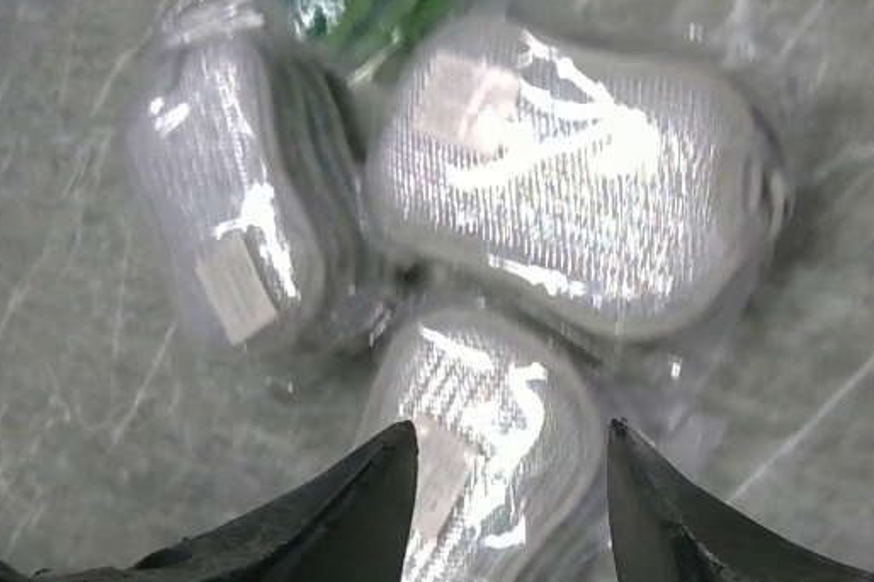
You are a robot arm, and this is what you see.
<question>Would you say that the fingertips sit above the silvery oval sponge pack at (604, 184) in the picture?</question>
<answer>No</answer>
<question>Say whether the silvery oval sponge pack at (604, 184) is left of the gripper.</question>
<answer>No</answer>
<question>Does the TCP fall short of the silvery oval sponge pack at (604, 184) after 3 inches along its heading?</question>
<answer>Yes</answer>
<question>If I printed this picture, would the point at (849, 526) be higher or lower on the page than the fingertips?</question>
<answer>Lower</answer>
